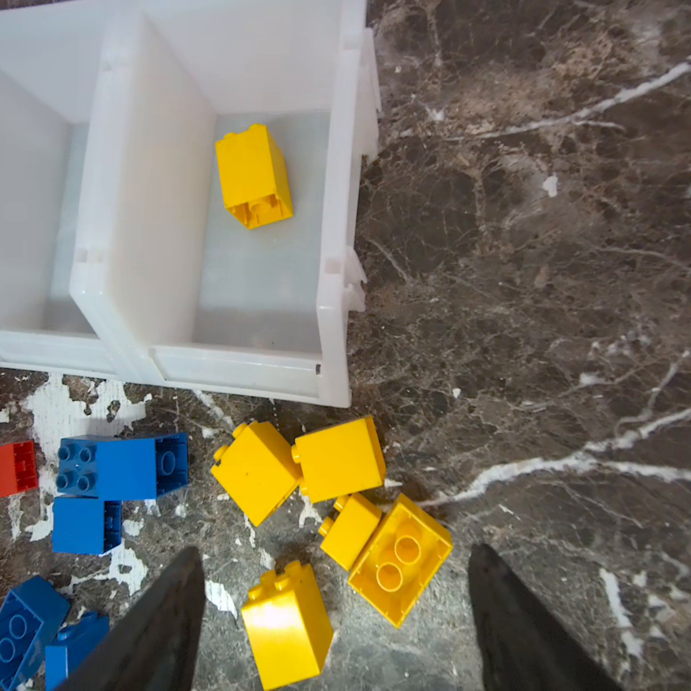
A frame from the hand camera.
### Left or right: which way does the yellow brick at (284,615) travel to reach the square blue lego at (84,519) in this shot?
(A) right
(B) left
B

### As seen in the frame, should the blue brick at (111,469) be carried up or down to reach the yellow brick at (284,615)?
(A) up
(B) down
B

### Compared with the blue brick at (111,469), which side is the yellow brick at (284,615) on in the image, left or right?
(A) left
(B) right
B

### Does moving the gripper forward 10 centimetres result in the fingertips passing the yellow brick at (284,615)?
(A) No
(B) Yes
B

